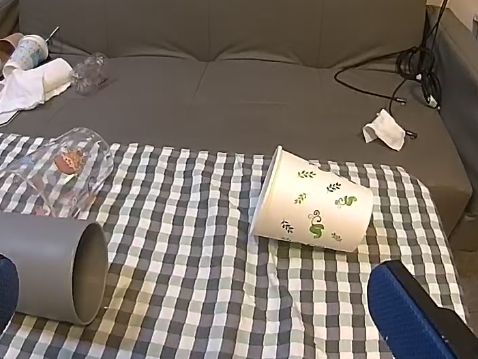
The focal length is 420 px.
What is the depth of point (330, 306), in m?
0.274
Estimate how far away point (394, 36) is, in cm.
100.1
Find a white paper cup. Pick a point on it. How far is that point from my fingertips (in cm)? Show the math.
Where the fingertips would meet: at (199, 253), depth ≈ 12.9 cm
White paper cup: at (315, 212), depth ≈ 28.8 cm
Forward = object depth - fingertip depth = 28.8 - 12.9 = 15.9 cm
Right of the fingertips ≈ 8.4 cm
Down from the fingertips ≈ 1.7 cm
Straight-line distance = √(forward² + right² + down²) = √(15.9² + 8.4² + 1.7²) = 18.1 cm
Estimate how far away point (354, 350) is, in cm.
24.3
